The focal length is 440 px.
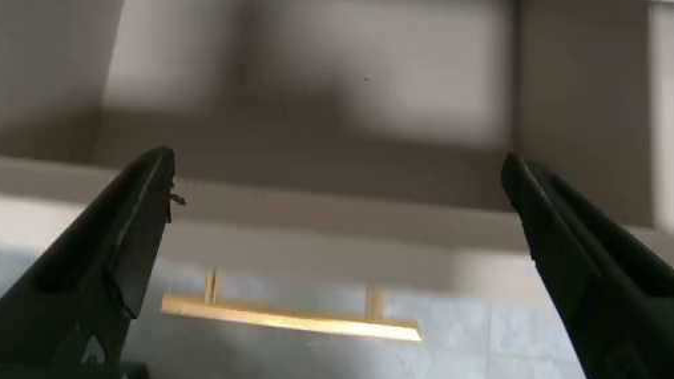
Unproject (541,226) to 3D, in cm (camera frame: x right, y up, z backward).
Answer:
(4.8, -0.9, -10.7)

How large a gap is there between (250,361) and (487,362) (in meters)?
0.37

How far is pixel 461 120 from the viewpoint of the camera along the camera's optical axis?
34.6 cm

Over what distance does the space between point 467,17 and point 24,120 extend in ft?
1.06

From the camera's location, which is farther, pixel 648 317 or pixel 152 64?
pixel 152 64

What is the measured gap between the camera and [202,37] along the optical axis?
13.27 inches

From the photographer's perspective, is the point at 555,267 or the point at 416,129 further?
the point at 416,129

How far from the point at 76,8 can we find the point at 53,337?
28.0 cm

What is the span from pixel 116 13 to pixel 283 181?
18.5 centimetres

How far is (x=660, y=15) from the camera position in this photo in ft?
0.71

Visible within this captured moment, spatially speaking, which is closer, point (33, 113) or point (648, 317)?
point (648, 317)

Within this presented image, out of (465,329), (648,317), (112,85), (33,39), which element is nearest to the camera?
(648,317)

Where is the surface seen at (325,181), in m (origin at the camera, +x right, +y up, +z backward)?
(-0.010, 0.006, -0.331)

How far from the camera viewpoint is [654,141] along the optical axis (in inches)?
8.41

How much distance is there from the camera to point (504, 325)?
70.8 centimetres

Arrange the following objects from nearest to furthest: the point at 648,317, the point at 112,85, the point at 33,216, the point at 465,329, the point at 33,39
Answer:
the point at 648,317 < the point at 33,216 < the point at 33,39 < the point at 112,85 < the point at 465,329

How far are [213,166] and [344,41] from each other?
0.14 meters

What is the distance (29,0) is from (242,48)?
0.15 meters

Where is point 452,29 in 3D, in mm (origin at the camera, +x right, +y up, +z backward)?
(92, 128, -351)

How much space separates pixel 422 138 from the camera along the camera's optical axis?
1.125 feet

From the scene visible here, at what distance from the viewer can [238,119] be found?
332 millimetres

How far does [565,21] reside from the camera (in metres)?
0.29

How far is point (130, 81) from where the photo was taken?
327 mm
